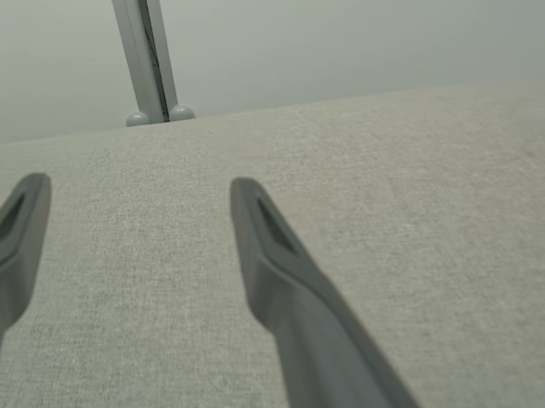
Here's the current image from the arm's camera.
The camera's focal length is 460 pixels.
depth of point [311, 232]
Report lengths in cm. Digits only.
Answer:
26.3
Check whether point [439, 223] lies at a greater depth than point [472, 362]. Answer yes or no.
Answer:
Yes.
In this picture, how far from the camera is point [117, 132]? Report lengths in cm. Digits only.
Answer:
39.4
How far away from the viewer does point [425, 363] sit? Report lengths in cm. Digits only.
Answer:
20.5
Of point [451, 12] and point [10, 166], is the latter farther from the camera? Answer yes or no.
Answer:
No.
